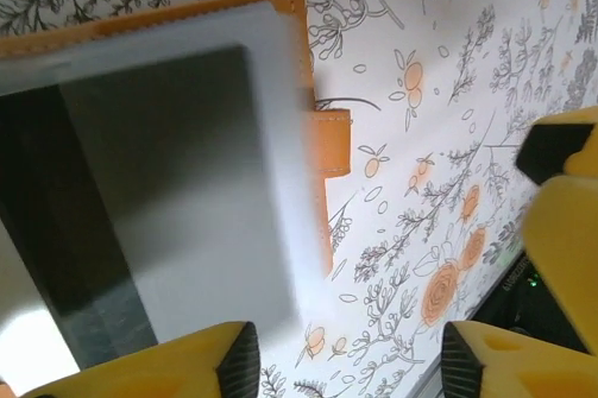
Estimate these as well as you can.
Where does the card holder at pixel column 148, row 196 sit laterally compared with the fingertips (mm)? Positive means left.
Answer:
44
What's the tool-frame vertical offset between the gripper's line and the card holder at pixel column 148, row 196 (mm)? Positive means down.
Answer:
-23
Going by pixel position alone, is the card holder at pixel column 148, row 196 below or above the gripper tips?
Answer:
above
